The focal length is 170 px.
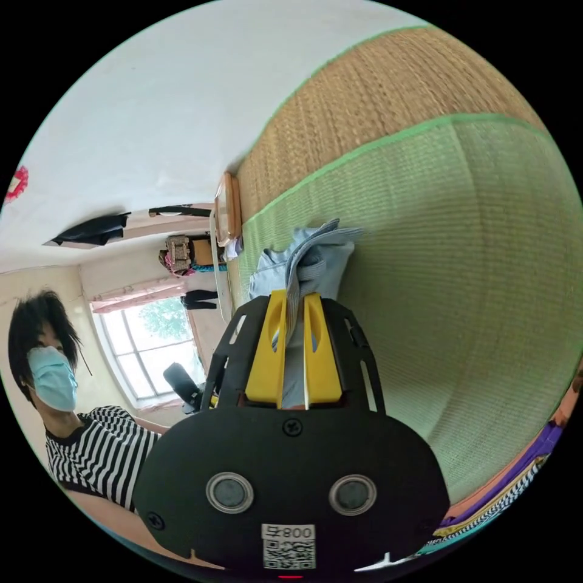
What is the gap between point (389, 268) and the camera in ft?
0.81

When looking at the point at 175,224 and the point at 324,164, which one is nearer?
the point at 324,164

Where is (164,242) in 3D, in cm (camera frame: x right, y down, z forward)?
(-230.2, -98.8, 254.1)

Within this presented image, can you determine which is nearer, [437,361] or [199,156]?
[437,361]

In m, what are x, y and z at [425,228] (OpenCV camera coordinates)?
(0.188, -0.094, 0.182)

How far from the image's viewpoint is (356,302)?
12.53 inches

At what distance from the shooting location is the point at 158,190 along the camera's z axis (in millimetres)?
748

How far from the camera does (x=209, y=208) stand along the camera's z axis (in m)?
1.30

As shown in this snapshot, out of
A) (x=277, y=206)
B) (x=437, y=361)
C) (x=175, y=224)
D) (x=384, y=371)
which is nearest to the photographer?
(x=437, y=361)

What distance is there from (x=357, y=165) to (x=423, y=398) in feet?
1.40

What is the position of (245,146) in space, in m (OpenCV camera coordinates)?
(-0.196, -0.648, 0.554)

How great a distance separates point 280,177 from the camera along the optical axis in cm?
45.0

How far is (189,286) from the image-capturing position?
9.916ft

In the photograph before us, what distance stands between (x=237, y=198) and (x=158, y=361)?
4.22m

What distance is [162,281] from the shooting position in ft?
8.92

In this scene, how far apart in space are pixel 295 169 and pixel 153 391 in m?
5.20

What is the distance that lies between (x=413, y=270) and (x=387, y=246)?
0.187 ft

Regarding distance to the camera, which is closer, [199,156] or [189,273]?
[199,156]

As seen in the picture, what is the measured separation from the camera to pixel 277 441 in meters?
0.04

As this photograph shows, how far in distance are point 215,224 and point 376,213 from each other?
113.4cm

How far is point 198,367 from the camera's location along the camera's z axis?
11.736ft

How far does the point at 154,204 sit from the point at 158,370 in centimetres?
393.7

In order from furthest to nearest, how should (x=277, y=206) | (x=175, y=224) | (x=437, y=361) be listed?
1. (x=175, y=224)
2. (x=277, y=206)
3. (x=437, y=361)
